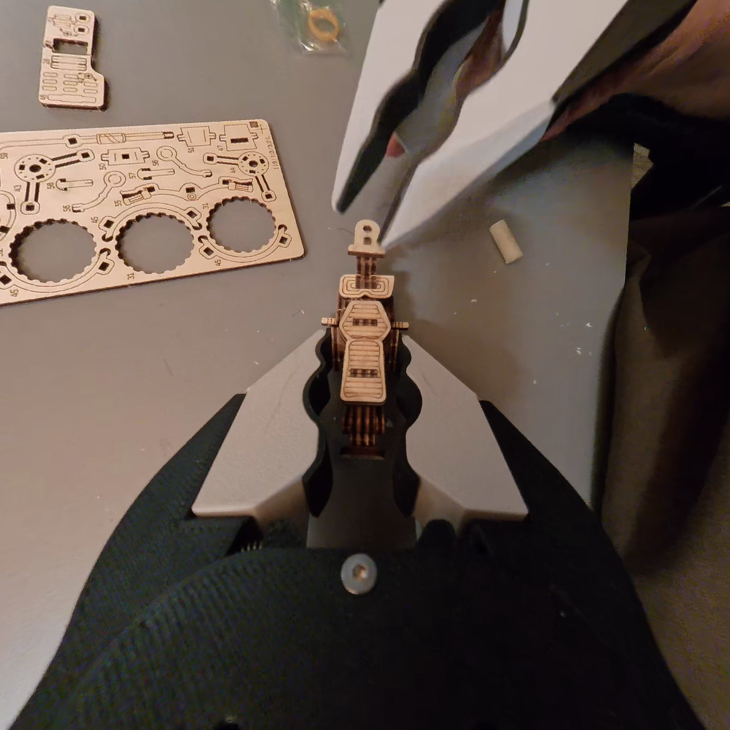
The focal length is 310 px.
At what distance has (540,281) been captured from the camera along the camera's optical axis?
0.19m

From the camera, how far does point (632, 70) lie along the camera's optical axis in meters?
0.12

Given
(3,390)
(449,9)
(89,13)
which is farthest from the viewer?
(89,13)

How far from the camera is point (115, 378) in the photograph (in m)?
0.13

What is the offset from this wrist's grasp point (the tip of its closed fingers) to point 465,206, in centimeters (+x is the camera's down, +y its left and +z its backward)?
(-8.5, -6.3, -3.9)

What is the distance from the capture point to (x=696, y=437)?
131 millimetres

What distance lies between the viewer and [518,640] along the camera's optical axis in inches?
1.70

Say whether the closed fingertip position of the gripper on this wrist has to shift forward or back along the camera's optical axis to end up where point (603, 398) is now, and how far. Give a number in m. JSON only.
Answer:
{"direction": "forward", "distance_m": 0.023}

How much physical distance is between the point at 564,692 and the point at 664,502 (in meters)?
0.14

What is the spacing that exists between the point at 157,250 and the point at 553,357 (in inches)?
8.59

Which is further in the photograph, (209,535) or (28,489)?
(28,489)

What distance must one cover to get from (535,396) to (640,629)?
0.13 meters

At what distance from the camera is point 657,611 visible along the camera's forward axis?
0.386 ft

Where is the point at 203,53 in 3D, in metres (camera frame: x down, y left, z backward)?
(-0.187, 0.097, -0.184)

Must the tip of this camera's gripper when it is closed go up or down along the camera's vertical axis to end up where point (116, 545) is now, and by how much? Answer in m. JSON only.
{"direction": "down", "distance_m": 0.048}

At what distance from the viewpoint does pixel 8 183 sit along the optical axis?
0.14 meters

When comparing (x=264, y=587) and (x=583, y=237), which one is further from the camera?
(x=583, y=237)

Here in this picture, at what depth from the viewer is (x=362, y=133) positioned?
0.11m

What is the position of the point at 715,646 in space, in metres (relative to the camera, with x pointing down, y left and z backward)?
(0.095, -0.118, -0.103)

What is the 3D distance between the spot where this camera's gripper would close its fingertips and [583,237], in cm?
16.9

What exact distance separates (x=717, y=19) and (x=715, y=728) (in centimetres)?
26.7

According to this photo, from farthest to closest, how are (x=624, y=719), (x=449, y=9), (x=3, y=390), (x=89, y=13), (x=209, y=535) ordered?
(x=89, y=13) > (x=3, y=390) > (x=449, y=9) > (x=209, y=535) > (x=624, y=719)

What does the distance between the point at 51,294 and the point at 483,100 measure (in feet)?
0.61

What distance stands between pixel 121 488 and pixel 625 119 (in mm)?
361

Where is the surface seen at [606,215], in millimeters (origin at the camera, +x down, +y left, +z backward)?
(-103, -167, -212)

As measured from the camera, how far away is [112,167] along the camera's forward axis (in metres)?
0.15

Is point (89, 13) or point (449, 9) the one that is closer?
point (449, 9)
